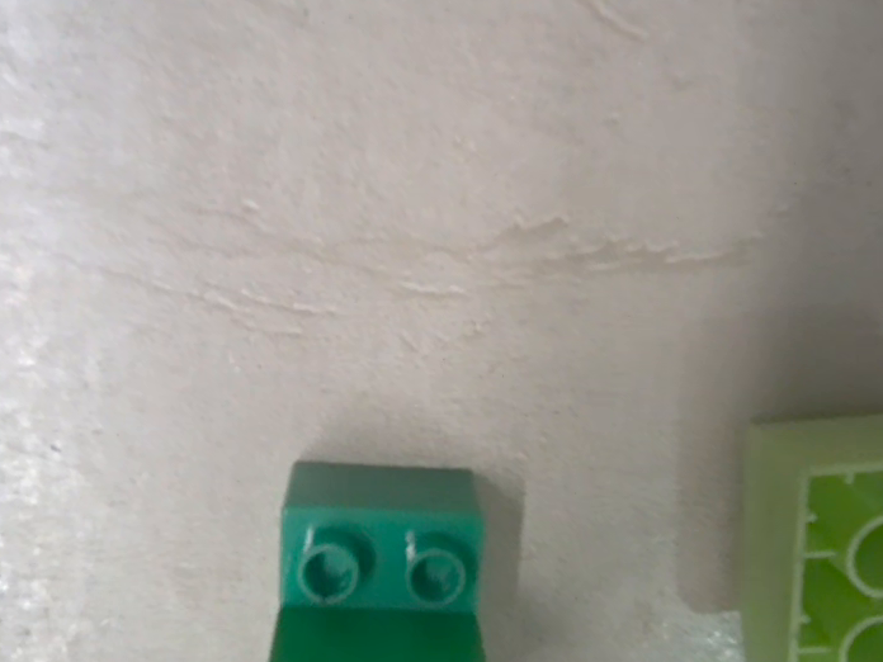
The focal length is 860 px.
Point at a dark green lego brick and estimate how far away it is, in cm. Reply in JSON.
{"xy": [379, 528], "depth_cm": 13.1}
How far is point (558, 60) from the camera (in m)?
0.132
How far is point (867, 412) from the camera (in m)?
0.149
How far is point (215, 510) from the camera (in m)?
0.150
